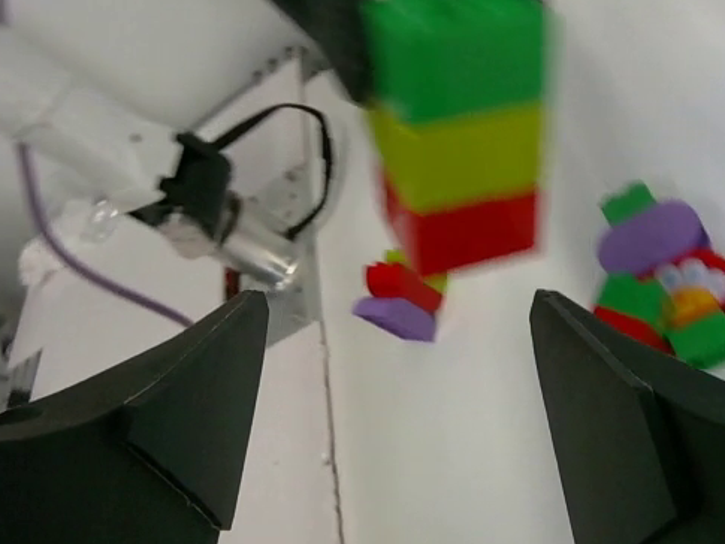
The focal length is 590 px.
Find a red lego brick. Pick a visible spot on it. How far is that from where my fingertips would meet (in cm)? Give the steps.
Where the fingertips would meet: pixel (398, 306), depth ≈ 14.9 cm
Red lego brick: pixel (387, 280), depth ≈ 42.9 cm
Forward = object depth - fingertip depth = 42.9 - 14.9 = 28.0 cm
Right of the fingertips ≈ -1.3 cm
Down from the fingertips ≈ 2.2 cm
Total distance = √(forward² + right² + down²) = √(28.0² + (-1.3)² + 2.2²) = 28.1 cm
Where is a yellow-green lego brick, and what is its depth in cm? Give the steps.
Pixel: (474, 157)
Edges: (382, 159), (539, 157)
Size in the image = √((539 - 382)² + (159 - 157)²) = 157 px
Real size ≈ 3.5 cm
Depth = focal length · real size / size in the image = 590 · 3.5 / 157 = 13.2 cm
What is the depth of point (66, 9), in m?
0.739
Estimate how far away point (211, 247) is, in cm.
52.1
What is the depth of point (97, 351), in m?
0.739
